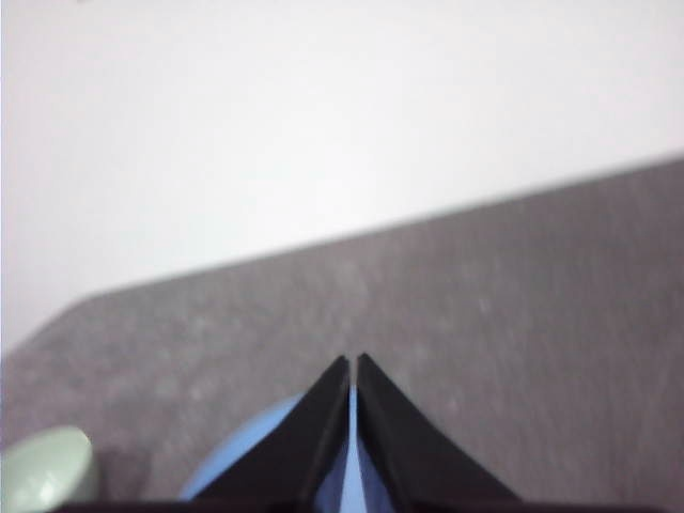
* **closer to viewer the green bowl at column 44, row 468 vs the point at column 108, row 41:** The green bowl at column 44, row 468.
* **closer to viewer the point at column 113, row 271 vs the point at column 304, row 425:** The point at column 304, row 425.
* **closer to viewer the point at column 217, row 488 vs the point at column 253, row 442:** The point at column 217, row 488.
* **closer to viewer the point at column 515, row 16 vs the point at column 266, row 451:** The point at column 266, row 451.
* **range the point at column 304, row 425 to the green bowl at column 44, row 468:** 19.7 in.
